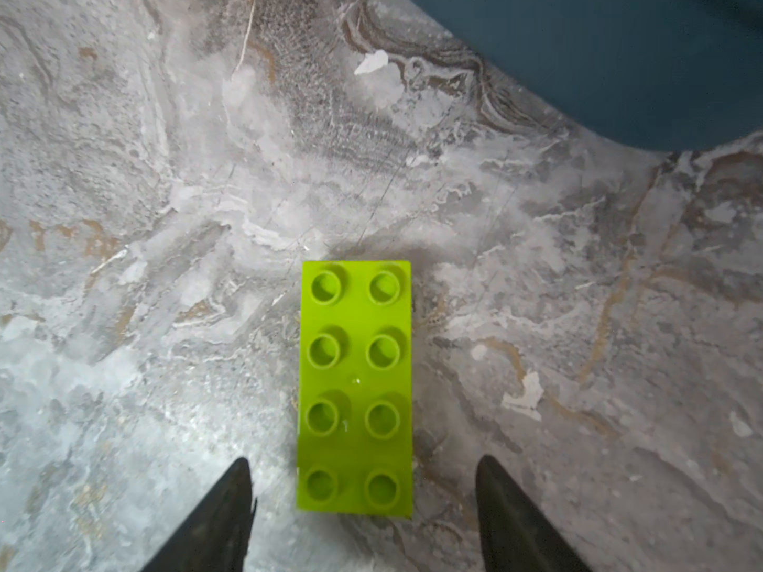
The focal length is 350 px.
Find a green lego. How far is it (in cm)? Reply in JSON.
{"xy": [353, 427], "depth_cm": 9.5}
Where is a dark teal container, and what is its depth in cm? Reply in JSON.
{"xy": [675, 58], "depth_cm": 7.1}
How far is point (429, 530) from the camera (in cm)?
10.8
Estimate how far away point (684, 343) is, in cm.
10.6
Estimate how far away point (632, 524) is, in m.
0.103
